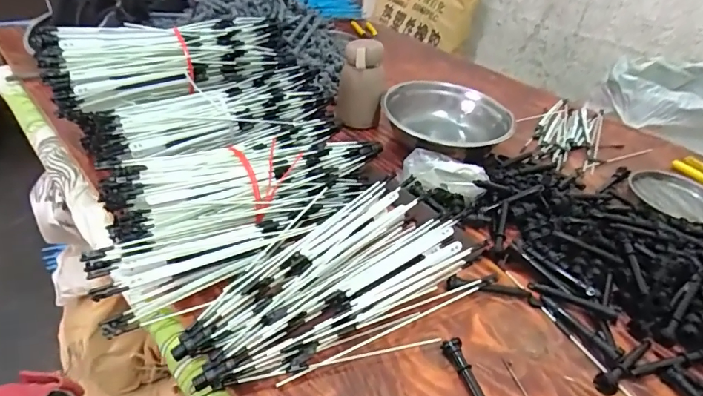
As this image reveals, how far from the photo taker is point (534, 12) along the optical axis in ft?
6.325

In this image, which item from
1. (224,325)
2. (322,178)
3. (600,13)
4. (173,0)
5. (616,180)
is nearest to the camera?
(224,325)

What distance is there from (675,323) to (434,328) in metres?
0.263

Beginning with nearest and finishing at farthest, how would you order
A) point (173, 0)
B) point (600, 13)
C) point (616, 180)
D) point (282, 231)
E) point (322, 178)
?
1. point (282, 231)
2. point (322, 178)
3. point (616, 180)
4. point (173, 0)
5. point (600, 13)

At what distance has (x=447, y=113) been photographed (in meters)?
0.844

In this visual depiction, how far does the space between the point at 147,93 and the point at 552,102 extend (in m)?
0.826

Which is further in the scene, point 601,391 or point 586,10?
point 586,10

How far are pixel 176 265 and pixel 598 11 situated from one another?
6.173ft

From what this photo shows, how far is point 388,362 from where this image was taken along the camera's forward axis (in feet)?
1.410

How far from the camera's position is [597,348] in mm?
454

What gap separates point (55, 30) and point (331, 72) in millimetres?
497

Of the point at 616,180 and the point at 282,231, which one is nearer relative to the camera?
the point at 282,231

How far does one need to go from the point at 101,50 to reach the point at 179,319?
14.17 inches

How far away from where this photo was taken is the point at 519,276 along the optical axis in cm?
54.1

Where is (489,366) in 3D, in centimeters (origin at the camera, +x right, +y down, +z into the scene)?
(13.7, 16.7, 43.6)

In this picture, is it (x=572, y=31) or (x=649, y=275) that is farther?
(x=572, y=31)

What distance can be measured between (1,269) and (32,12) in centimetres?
84.2

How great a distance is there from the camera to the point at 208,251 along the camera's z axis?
0.465m

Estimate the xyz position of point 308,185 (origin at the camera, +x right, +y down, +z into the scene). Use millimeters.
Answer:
(-54, -16, 554)

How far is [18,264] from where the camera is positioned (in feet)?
4.795

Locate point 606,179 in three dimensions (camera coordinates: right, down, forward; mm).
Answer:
(432, -31, 747)

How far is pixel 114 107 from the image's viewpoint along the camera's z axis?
0.575 meters

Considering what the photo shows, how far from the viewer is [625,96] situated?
4.328ft
